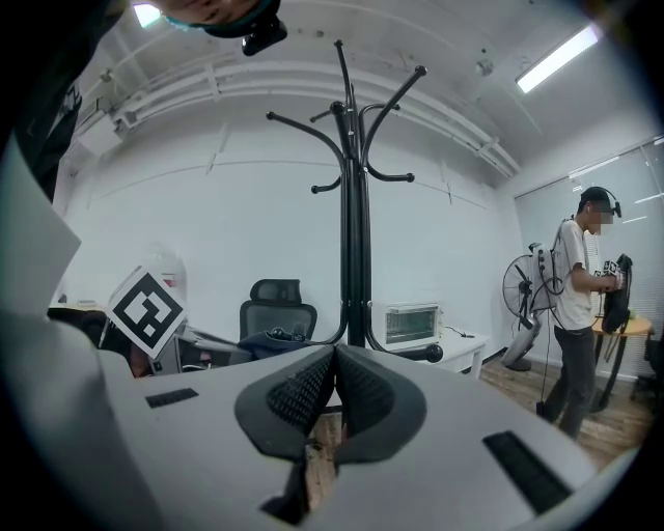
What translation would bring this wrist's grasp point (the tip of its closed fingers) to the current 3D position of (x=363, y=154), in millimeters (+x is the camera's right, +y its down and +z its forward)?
(63, -277, 163)

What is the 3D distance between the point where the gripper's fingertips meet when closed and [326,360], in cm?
1.5

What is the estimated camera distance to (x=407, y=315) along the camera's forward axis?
79.1 cm

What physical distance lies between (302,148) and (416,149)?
1439 mm

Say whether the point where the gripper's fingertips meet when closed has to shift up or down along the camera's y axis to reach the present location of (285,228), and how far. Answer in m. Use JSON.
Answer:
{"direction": "up", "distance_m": 0.357}

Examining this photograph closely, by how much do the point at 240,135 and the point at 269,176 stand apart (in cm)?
70.0

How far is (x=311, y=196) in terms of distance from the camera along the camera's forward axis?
49.38 inches

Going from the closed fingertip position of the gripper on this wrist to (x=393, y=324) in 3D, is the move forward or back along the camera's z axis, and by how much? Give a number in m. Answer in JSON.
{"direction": "forward", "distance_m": 0.667}

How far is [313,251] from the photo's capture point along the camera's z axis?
1.214 m

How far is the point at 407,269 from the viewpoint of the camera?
136.9cm

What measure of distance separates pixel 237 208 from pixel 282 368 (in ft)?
4.615

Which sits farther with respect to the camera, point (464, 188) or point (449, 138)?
point (464, 188)

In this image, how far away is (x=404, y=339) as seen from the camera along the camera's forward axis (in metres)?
0.777

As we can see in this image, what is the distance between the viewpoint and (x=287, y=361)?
80 millimetres

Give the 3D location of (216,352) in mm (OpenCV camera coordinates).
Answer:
(-148, 105, 153)

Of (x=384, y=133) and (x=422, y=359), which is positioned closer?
(x=422, y=359)

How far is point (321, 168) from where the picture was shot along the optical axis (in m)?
1.301

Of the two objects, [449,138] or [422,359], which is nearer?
[422,359]

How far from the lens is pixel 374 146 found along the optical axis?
1467mm

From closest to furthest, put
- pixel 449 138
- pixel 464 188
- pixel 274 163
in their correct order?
pixel 274 163 → pixel 449 138 → pixel 464 188

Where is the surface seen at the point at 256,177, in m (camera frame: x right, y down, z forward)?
(-0.684, -0.778, 1.174)

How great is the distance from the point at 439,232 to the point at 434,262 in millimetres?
354

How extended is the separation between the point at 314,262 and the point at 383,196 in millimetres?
917

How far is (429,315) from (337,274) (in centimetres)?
71.1

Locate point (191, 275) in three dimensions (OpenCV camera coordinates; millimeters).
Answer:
(-1152, 64, 996)

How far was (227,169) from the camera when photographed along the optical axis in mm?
1128

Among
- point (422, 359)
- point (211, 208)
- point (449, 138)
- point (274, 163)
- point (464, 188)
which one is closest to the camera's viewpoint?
point (422, 359)
